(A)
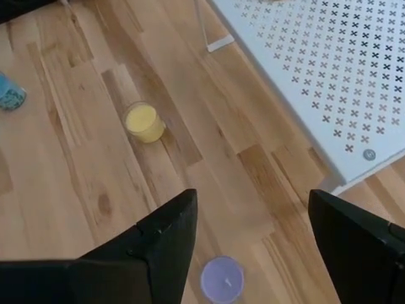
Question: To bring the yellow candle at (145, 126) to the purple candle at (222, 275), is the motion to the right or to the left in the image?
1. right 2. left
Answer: 1

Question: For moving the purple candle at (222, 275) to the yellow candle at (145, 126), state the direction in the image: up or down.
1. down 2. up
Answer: 2

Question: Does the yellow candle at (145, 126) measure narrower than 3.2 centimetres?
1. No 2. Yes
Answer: 1

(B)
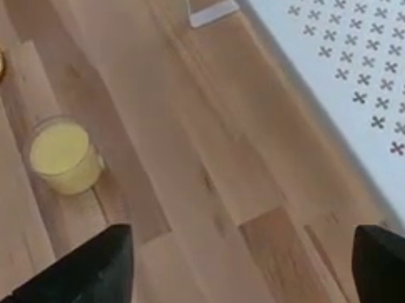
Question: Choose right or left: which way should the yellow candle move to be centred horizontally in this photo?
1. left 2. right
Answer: 2

